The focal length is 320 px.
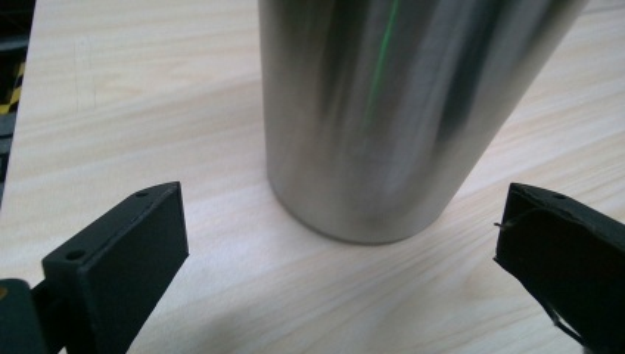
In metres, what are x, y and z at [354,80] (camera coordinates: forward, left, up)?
(0.083, -0.011, 0.025)

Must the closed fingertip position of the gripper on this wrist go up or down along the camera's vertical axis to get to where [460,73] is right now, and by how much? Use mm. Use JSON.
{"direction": "up", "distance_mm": 33}

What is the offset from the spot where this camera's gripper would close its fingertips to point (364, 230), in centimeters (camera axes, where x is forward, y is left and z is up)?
(1.4, -1.1, -1.4)

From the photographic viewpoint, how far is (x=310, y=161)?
11.1cm

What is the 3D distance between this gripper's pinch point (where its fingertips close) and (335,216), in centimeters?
1.3

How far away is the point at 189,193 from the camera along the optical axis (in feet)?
0.48

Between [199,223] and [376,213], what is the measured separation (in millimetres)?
74

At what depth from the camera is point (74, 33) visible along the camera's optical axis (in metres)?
0.22

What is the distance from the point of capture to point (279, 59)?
0.10m

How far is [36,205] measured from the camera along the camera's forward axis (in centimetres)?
13.5

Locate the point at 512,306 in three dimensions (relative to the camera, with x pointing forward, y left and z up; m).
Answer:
(0.124, -0.078, -0.050)

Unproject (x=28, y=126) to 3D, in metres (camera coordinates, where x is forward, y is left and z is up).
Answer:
(0.163, 0.146, 0.026)

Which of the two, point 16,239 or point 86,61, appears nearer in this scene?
point 16,239

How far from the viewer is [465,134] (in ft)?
0.32

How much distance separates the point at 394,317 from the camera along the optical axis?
4.65 inches

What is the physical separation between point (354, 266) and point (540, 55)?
0.09m

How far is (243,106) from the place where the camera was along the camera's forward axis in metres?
0.18

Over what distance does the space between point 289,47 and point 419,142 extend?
4.6cm

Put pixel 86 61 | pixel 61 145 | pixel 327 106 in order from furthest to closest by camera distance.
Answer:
pixel 86 61
pixel 61 145
pixel 327 106

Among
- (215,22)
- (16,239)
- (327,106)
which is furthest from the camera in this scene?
(215,22)

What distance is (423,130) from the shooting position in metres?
0.09

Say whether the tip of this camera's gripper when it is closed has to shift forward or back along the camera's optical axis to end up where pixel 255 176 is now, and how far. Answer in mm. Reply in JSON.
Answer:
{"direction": "forward", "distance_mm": 40}

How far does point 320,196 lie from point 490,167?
0.10m

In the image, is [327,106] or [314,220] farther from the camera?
[314,220]

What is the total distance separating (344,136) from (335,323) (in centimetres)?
6.8

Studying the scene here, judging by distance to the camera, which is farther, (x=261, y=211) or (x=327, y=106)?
(x=261, y=211)

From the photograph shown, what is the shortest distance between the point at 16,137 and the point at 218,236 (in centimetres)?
11.9
